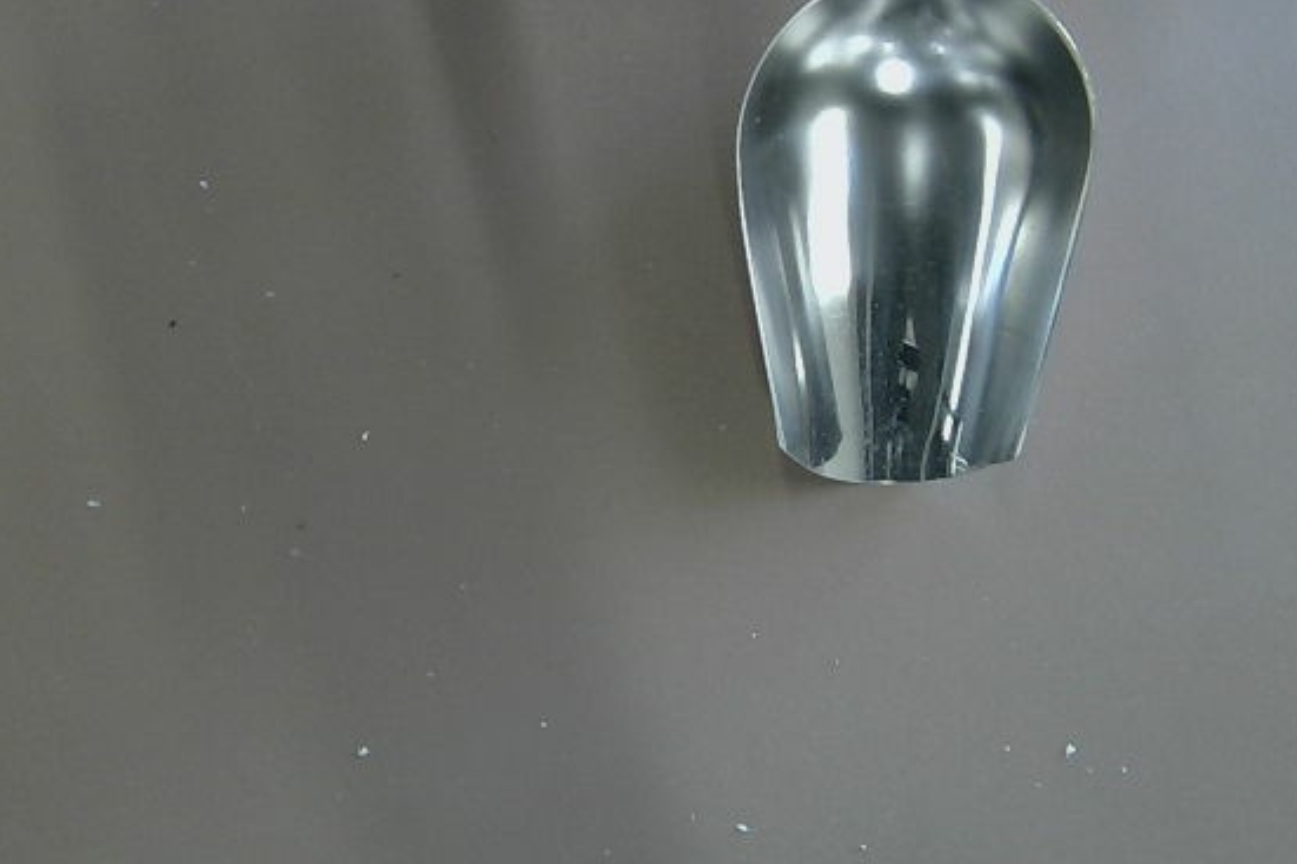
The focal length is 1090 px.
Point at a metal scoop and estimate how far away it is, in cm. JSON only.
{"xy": [916, 111], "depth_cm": 31.1}
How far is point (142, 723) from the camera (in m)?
0.334
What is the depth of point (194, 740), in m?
0.334
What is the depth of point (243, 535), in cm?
33.5
